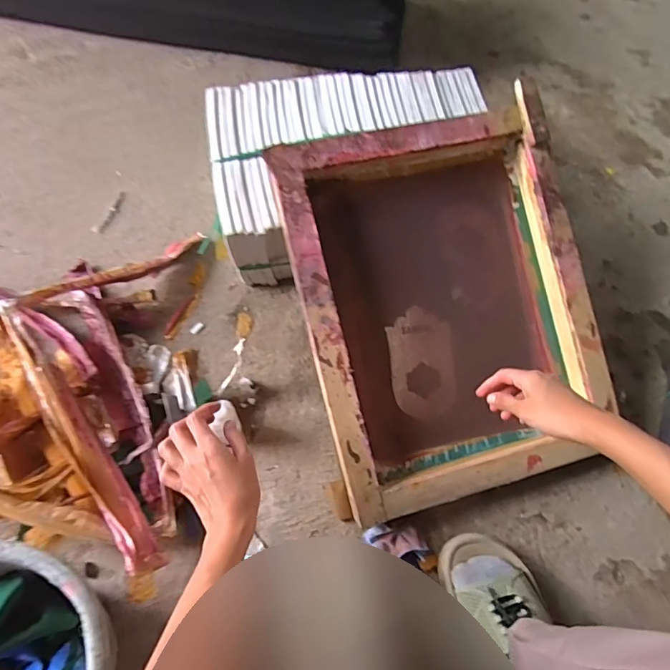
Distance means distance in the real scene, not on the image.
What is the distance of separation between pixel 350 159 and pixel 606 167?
574 millimetres

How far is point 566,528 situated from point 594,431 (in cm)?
28.7

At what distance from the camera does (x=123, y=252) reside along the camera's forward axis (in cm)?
74.2

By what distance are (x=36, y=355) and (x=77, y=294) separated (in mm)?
122

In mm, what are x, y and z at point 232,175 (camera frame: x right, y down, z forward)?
(-142, -220, 645)

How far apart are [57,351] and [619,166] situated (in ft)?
3.286

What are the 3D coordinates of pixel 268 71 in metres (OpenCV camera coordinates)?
(-0.132, -0.525, 0.931)

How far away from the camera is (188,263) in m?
0.729

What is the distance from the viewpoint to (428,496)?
57.1 cm

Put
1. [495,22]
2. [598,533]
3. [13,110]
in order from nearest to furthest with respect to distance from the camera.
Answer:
[598,533] → [13,110] → [495,22]

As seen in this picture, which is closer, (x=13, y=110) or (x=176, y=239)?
(x=176, y=239)

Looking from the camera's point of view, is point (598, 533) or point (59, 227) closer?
point (598, 533)

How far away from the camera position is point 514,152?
2.138 ft

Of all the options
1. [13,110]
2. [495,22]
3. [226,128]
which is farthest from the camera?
[495,22]

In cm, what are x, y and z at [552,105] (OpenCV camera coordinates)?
(43.9, -46.2, 94.0)

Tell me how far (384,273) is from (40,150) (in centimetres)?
66.5

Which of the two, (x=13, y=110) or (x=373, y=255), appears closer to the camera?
(x=373, y=255)

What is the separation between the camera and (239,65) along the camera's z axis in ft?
3.108

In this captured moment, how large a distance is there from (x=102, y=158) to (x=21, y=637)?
72.2cm

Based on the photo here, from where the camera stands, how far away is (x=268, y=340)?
0.689 meters

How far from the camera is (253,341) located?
0.687m

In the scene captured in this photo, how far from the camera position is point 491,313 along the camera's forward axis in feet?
2.192

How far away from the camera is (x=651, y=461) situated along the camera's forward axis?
1.165ft
